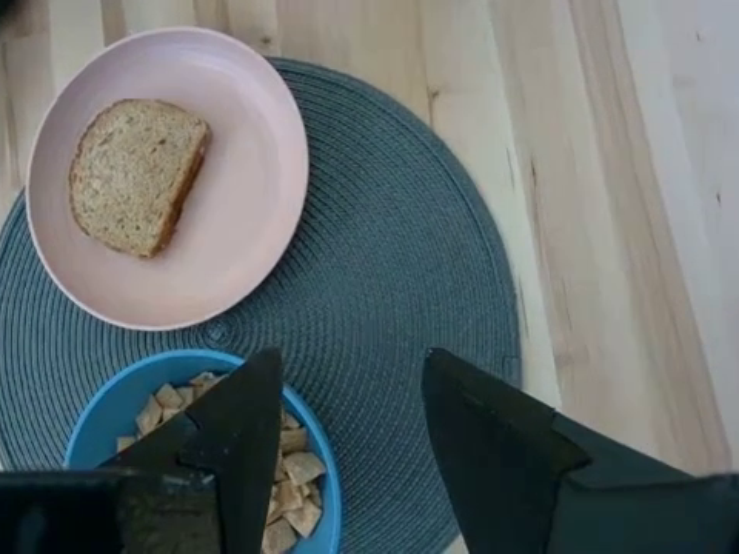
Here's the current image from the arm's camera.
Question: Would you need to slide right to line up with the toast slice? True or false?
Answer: False.

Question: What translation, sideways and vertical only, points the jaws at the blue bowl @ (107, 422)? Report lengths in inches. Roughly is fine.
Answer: 5 in to the left; 4 in down.

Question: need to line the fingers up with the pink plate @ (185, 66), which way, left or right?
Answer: Left.

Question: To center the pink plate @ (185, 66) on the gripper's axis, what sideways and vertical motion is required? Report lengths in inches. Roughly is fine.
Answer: 4 in to the left; 3 in up.

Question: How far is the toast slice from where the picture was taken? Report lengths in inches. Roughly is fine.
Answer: 13 in.

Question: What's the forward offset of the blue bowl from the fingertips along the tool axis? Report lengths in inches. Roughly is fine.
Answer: 5 in.

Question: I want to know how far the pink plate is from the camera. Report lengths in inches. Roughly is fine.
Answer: 13 in.

